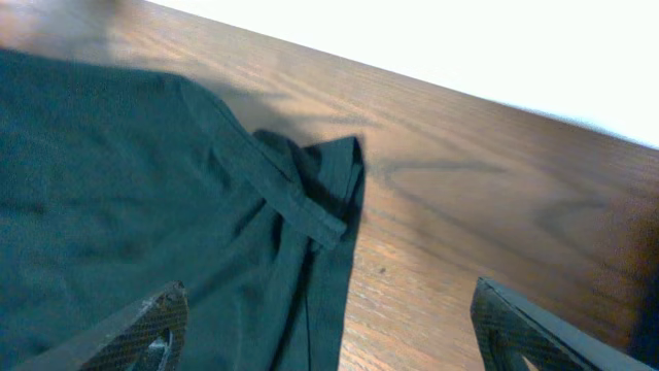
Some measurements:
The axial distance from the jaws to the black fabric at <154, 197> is 19.4 centimeters.
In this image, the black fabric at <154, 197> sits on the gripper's left.
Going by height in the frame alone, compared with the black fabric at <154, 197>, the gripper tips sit lower.
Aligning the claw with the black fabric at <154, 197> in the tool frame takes 15.5 centimeters to the left and 6.4 centimeters down.
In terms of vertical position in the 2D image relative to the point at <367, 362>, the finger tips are further up.
